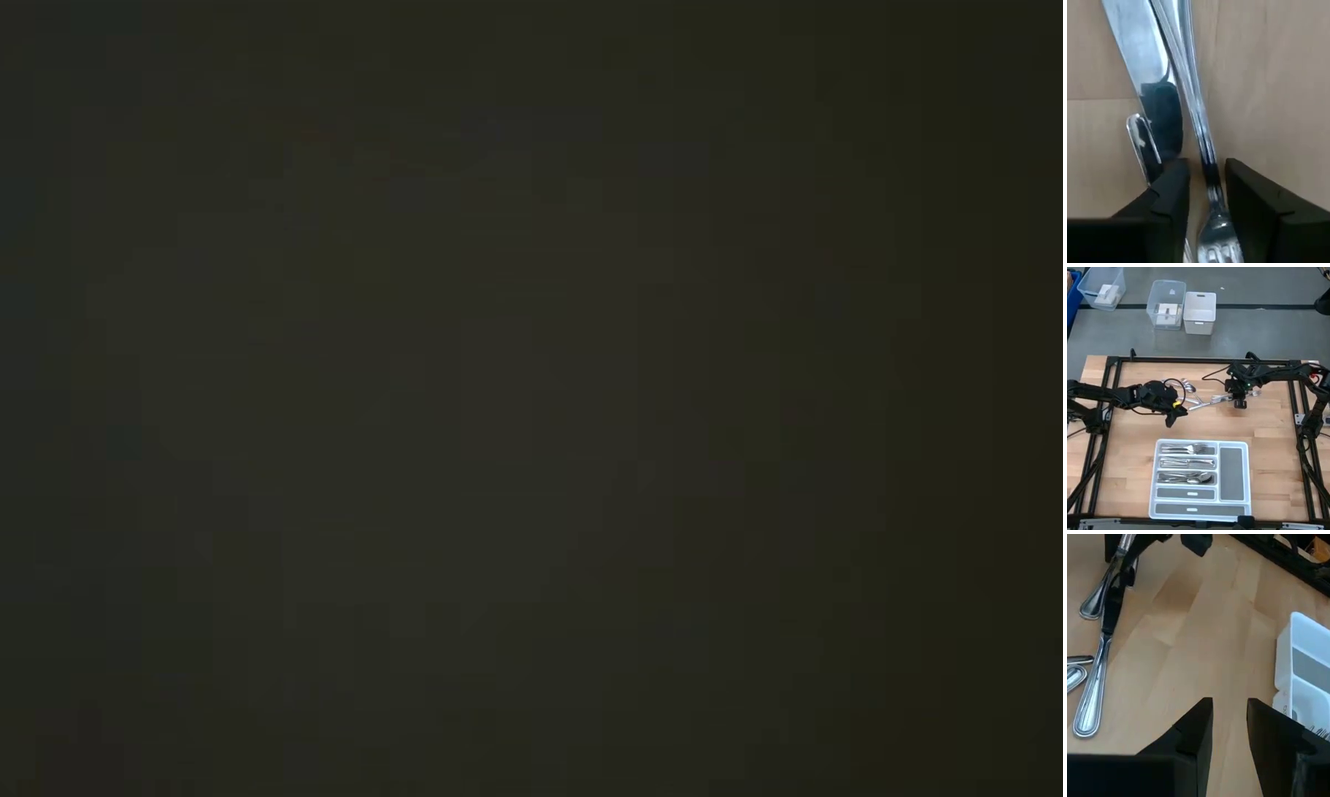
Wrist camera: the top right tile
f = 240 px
Along the gripper's own axes, the knife near 1138,50 is offset from the fingertips by 2.8 centimetres to the left, 5.3 centimetres up and 0.3 centimetres forward.
